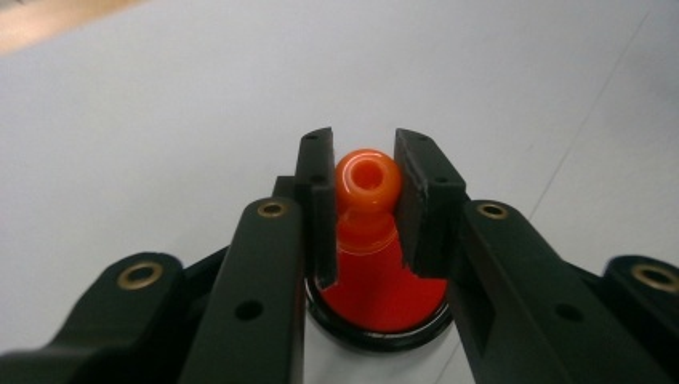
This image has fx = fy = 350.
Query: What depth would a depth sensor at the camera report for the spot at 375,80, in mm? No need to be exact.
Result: 213
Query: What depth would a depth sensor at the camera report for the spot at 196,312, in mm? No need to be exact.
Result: 64
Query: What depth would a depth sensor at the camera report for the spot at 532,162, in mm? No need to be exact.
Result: 184
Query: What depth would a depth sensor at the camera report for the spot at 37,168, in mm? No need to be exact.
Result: 159
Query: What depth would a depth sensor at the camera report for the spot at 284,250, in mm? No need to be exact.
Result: 64
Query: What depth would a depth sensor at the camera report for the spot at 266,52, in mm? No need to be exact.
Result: 222
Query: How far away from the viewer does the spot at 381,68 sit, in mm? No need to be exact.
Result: 221
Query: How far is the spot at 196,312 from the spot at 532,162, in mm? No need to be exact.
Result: 181
